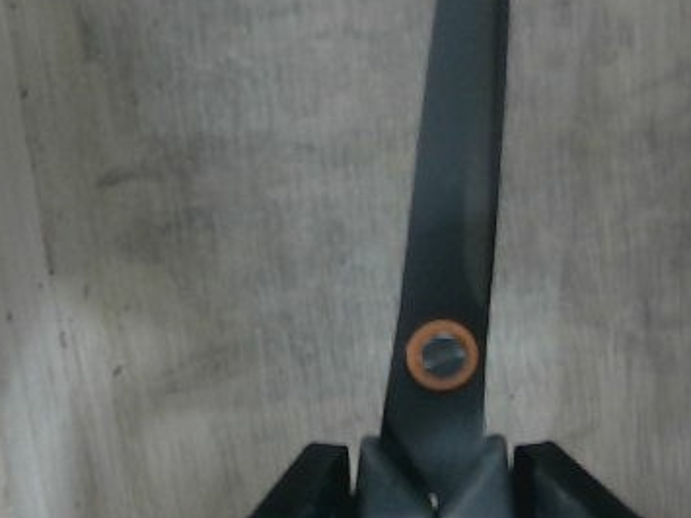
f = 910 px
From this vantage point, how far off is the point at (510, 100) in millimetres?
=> 188 millimetres.
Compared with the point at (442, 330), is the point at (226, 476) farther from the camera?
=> Yes.
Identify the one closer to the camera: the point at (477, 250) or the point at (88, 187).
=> The point at (477, 250).
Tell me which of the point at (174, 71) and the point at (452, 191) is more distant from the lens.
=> The point at (174, 71).
